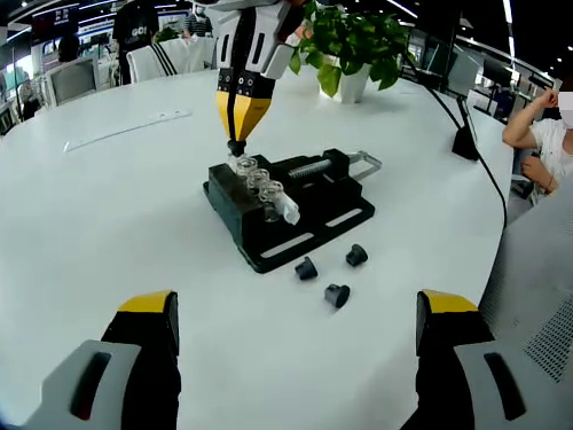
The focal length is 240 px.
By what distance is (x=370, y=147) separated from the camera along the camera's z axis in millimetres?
406

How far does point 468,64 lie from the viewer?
357.0cm

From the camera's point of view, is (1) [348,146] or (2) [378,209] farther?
(1) [348,146]

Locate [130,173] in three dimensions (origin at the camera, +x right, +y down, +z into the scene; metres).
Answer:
(-0.221, -0.053, 0.286)

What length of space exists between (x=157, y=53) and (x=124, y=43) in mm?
1402

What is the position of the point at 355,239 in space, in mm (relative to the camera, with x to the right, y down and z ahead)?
(68, 25, 233)

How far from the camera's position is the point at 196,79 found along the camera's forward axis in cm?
77.6

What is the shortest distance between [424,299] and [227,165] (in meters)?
0.207

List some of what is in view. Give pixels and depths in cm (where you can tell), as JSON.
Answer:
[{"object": "potted plant", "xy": [350, 46], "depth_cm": 49.5}, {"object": "black vise", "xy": [259, 241], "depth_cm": 21.1}, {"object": "mesh chair", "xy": [568, 304]}]

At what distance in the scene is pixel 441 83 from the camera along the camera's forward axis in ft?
4.446

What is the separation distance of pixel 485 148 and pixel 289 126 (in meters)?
0.591

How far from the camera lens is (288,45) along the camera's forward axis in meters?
0.155

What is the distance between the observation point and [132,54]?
0.703 m

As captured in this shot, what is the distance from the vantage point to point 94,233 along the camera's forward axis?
7.88 inches

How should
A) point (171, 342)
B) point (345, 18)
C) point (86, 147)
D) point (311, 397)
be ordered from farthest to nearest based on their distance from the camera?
point (345, 18), point (86, 147), point (311, 397), point (171, 342)

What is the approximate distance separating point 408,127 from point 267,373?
0.605 metres

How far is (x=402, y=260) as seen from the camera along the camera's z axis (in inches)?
8.39

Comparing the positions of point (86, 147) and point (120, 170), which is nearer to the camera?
point (120, 170)
